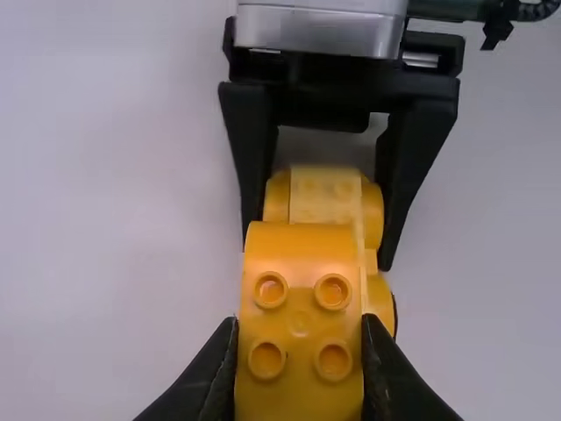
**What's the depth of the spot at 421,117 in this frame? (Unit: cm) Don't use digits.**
Fourteen centimetres.

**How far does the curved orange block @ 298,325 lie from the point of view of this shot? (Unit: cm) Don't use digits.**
Nine centimetres.

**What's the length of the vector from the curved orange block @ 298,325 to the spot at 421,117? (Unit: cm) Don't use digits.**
Ten centimetres.

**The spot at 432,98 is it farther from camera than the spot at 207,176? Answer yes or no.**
No.

